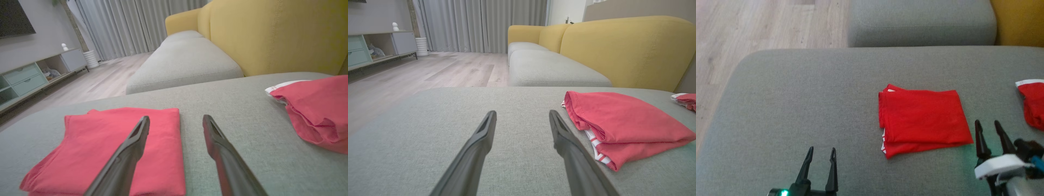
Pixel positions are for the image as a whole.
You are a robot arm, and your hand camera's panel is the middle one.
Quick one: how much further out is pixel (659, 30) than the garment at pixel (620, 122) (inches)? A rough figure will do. Looks like 13 inches.
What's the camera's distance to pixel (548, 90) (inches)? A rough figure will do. Looks like 17 inches.
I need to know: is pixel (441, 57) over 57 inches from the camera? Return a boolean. true
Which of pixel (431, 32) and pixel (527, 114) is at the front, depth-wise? Pixel (527, 114) sits closer.
